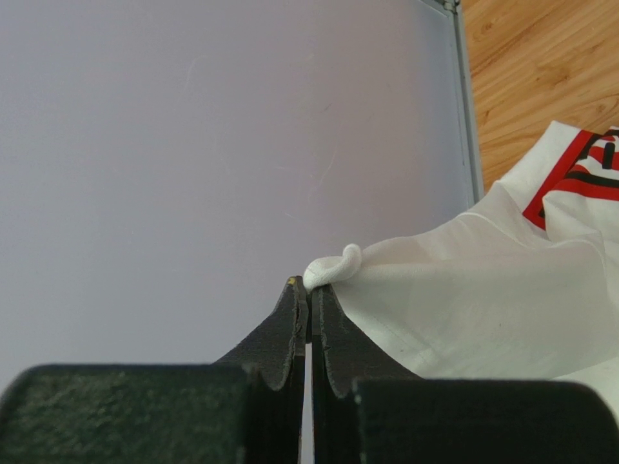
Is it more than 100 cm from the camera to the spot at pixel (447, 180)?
no

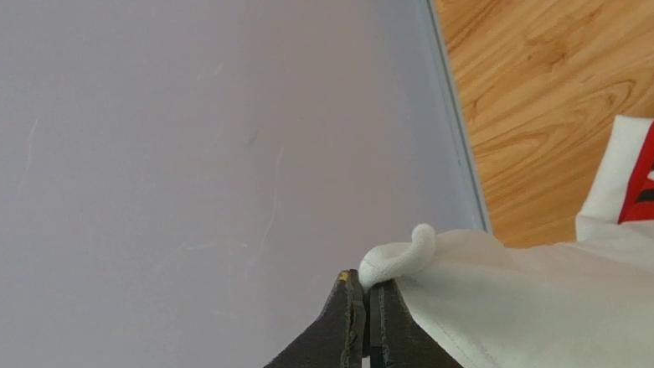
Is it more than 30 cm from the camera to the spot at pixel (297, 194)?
yes

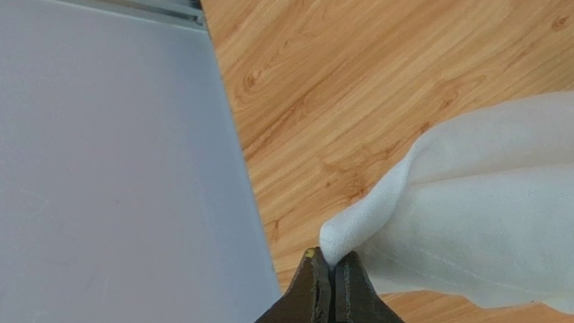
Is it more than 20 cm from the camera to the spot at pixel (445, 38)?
yes

